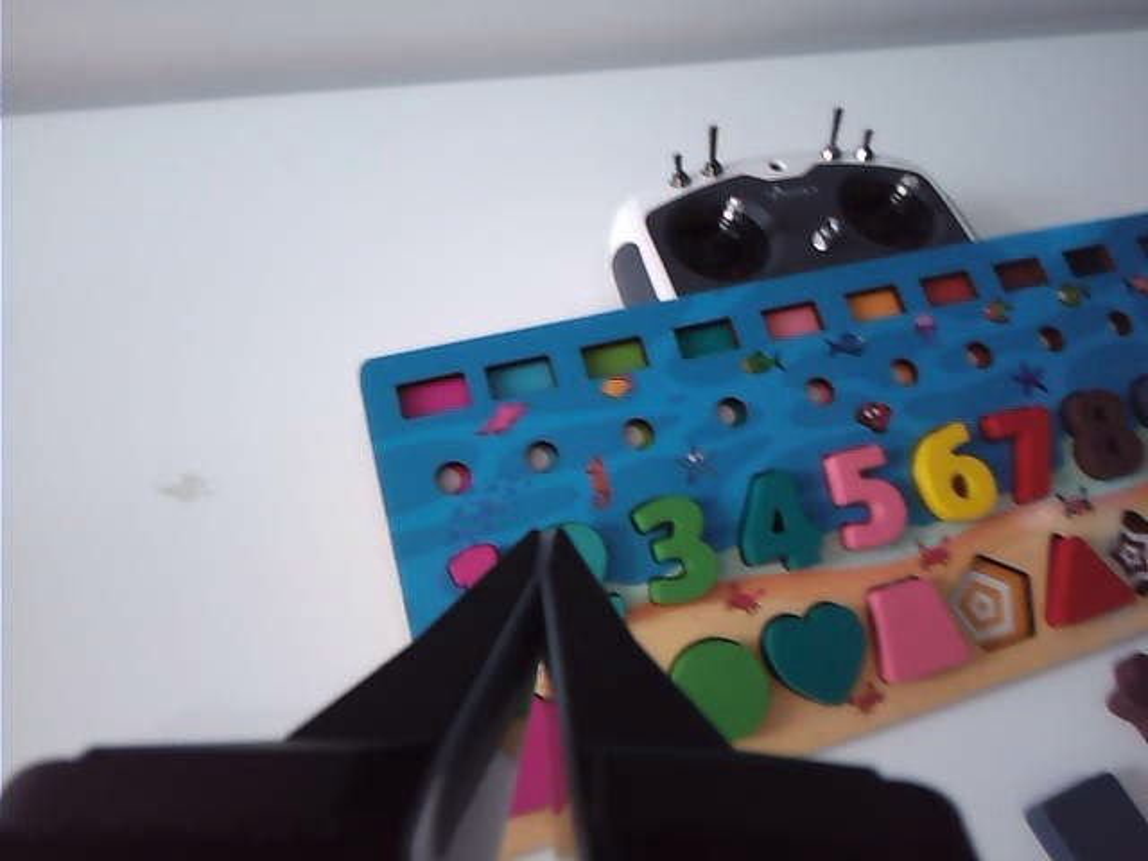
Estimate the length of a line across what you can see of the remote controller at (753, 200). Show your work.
Physical size ≈ 15.8 cm
Endpoints: (612, 228), (916, 168)
Apparent size = √((916 − 612)² + (228 − 168)²) = 310 px
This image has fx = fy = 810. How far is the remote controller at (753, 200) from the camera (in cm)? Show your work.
Depth = focal length × physical size ÷ apparent size = 810 × 15.8 ÷ 310 = 41.3 cm
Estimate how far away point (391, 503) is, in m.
0.29
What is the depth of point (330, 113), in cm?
51.4
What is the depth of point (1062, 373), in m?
0.34
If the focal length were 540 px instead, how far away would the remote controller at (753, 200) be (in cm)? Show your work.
Depth = focal length × physical size ÷ apparent size = 540 × 15.8 ÷ 310 = 27.5 cm
